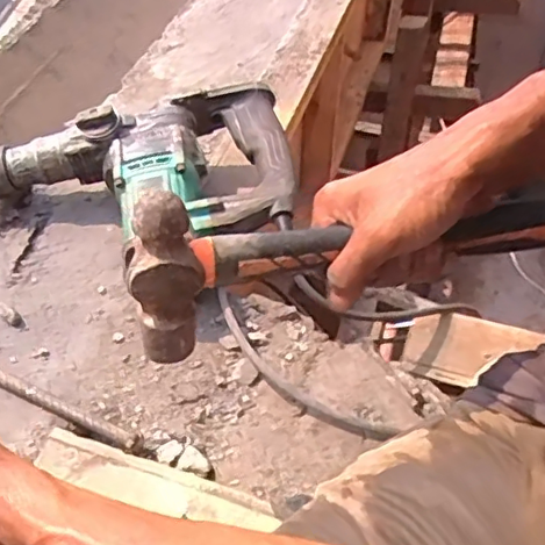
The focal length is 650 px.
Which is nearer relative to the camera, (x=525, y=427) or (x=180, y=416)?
(x=525, y=427)

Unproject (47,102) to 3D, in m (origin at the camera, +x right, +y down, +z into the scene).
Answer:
(-0.410, -0.309, 1.145)

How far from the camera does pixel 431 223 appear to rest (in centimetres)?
39.7

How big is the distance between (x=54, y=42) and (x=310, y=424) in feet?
3.004

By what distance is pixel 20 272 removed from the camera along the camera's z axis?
686 mm

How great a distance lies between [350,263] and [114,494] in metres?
0.274

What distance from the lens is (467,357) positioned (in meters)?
0.678

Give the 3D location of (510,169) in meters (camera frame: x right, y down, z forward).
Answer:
(0.140, -0.062, 0.412)

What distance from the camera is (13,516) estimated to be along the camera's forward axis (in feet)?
1.091

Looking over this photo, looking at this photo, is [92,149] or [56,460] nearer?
[56,460]

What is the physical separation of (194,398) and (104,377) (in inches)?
3.53

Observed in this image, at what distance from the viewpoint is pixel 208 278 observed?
0.403 meters

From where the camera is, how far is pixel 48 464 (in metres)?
0.535

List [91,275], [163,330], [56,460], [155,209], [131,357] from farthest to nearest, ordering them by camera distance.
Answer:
[91,275], [131,357], [56,460], [163,330], [155,209]

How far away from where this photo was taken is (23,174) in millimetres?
704

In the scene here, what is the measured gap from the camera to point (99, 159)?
2.296 feet

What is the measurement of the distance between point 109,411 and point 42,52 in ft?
2.672

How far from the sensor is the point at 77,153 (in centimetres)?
69.9

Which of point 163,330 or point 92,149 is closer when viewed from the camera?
point 163,330

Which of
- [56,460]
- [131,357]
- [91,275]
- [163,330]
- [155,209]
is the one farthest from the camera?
[91,275]

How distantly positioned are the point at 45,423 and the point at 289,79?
0.578 meters

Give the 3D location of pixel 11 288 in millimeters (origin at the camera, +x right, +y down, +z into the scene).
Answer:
(-280, 18, 673)

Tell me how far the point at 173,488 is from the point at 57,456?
10.4 cm
